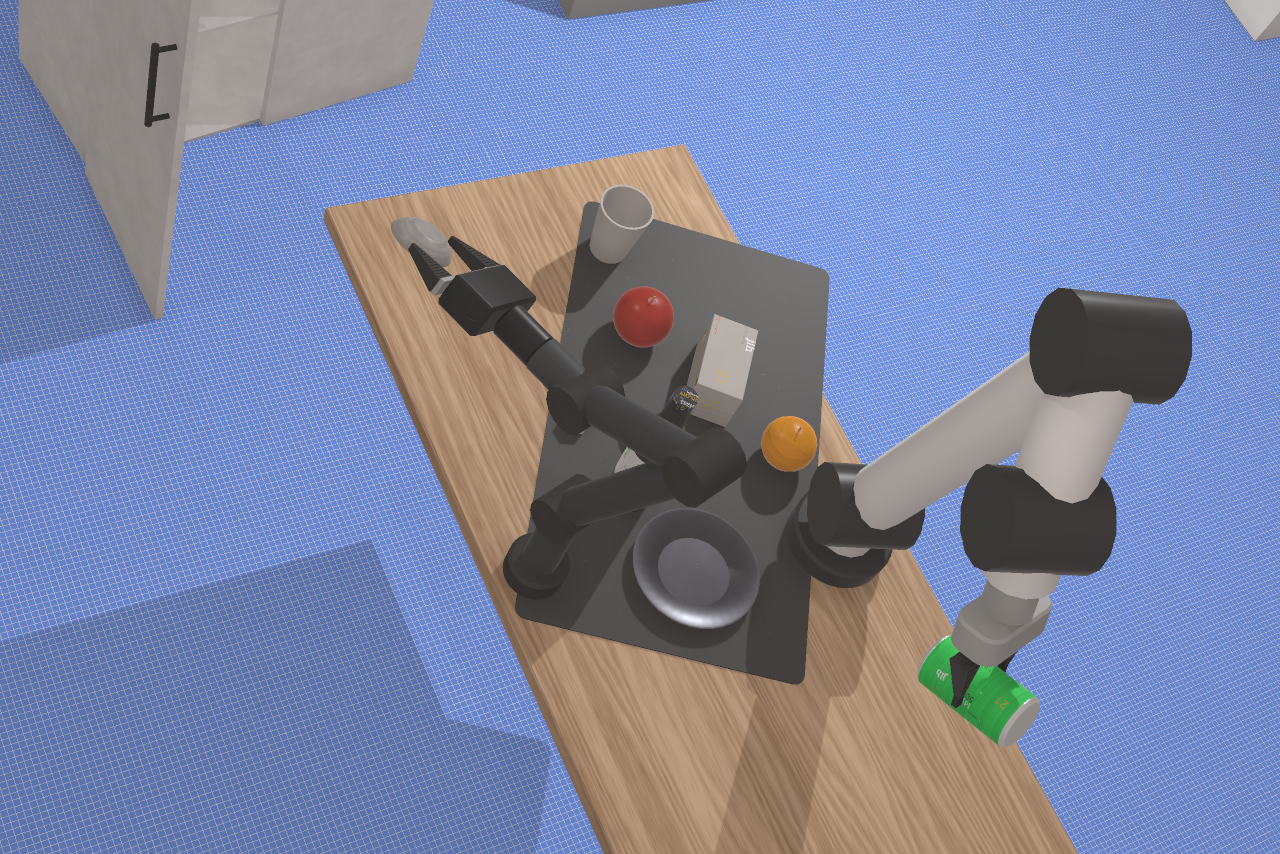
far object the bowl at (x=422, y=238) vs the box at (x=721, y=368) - The box.
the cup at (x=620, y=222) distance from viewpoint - 2.33 meters.
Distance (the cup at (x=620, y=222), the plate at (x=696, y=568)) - 0.52 meters.
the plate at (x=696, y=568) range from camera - 2.11 meters.
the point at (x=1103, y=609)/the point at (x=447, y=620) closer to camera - The point at (x=447, y=620).
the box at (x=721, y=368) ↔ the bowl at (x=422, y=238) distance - 0.52 meters.
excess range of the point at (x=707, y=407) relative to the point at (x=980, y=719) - 0.42 meters.
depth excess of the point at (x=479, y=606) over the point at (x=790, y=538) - 0.55 meters.
